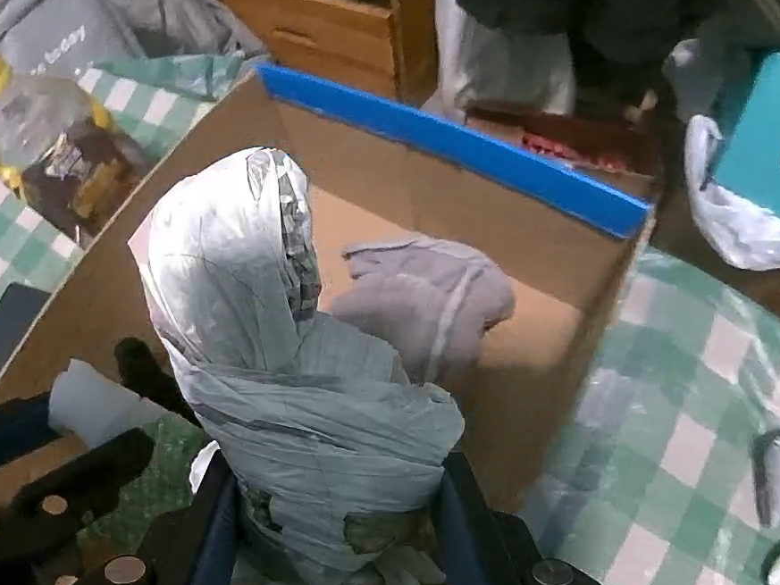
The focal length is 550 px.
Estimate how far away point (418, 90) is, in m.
0.805
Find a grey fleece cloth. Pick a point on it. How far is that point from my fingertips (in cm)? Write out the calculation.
Where the fingertips would meet: pixel (343, 482), depth ≈ 12.9 cm
Grey fleece cloth: pixel (428, 296), depth ≈ 27.1 cm
Forward = object depth - fingertip depth = 27.1 - 12.9 = 14.2 cm
Right of the fingertips ≈ 4.3 cm
Down from the fingertips ≈ -5.4 cm
Distance = √(forward² + right² + down²) = √(14.2² + 4.3² + (-5.4)²) = 15.8 cm
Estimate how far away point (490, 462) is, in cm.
28.3
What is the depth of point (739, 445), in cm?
25.7
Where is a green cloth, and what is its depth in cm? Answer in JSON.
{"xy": [641, 497], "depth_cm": 25.5}
